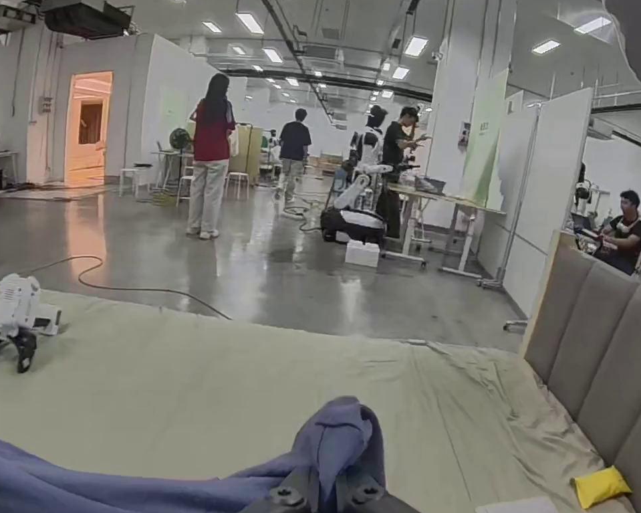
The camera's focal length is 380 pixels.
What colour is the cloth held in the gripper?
Bluish purple
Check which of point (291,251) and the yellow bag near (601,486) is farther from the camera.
point (291,251)
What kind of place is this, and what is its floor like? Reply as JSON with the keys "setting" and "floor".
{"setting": "large indoor workspace", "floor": "shiny grey"}
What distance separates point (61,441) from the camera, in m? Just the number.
0.49
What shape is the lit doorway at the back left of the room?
A tall rectangle
